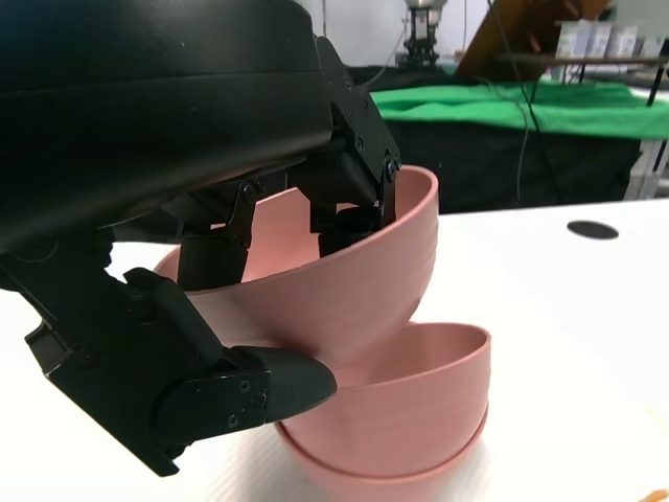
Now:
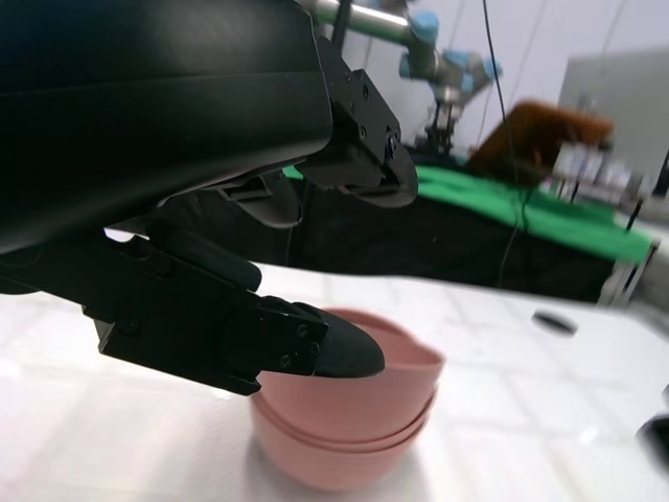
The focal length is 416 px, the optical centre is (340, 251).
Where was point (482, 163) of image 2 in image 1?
[474, 66]
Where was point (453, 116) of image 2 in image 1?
[431, 22]
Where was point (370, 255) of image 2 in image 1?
hidden
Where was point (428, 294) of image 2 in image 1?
[447, 230]
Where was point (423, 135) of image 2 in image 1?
[404, 51]
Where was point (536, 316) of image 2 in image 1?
[570, 227]
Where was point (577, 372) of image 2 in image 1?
[631, 283]
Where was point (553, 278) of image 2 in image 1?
[575, 176]
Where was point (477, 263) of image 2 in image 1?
[490, 179]
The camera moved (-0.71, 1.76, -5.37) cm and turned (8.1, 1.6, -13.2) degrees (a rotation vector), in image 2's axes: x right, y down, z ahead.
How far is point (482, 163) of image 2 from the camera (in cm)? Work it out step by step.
Same point in image 1: (474, 66)
Lens distortion: small
With the camera's turn undone = (474, 66) rotated by (-8.1, -1.6, 13.2) degrees = (486, 165)
Shift in x = 486 − 482 = 4 px, too small to triangulate
Depth ≈ 115.1 cm
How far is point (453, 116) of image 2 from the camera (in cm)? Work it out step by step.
Same point in image 1: (431, 22)
Lens distortion: small
With the camera's turn undone = (431, 22) rotated by (-8.1, -1.6, 13.2) degrees = (454, 117)
Shift in x = 454 − 453 = 1 px, too small to triangulate
Depth ≈ 124.2 cm
